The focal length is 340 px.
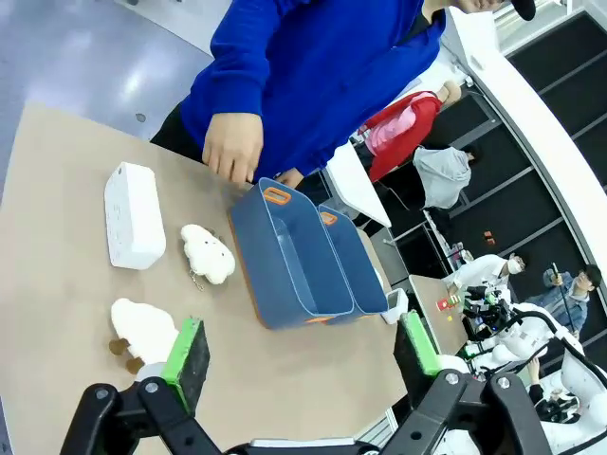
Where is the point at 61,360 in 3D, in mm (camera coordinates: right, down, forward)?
(-265, 123, 282)

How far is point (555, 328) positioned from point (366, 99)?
2.823 feet

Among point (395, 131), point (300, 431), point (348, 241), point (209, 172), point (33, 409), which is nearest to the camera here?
point (33, 409)

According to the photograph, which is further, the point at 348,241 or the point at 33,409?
the point at 348,241

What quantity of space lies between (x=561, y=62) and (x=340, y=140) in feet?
15.901

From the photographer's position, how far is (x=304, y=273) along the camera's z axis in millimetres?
778

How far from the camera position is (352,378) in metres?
0.717

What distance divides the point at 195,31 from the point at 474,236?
424.1 centimetres

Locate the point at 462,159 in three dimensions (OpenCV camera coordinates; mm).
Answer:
(1641, -923, 3374)

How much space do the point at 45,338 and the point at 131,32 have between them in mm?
3150

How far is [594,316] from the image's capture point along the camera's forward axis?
2940mm

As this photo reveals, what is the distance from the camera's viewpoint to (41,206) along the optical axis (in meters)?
0.339

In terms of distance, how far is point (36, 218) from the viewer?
0.327 meters

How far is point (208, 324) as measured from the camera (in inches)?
19.13

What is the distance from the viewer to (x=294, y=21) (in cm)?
57.6

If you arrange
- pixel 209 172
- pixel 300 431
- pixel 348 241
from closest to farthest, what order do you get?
1. pixel 300 431
2. pixel 209 172
3. pixel 348 241

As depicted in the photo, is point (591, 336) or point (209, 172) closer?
point (209, 172)

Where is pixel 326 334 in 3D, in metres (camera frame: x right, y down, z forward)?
(0.036, 0.195, 0.733)

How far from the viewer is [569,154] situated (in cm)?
337.5

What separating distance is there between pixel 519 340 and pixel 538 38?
198.65 inches

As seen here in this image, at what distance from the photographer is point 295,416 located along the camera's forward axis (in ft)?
1.714

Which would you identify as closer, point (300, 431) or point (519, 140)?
point (300, 431)

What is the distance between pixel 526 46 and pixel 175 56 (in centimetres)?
469.1
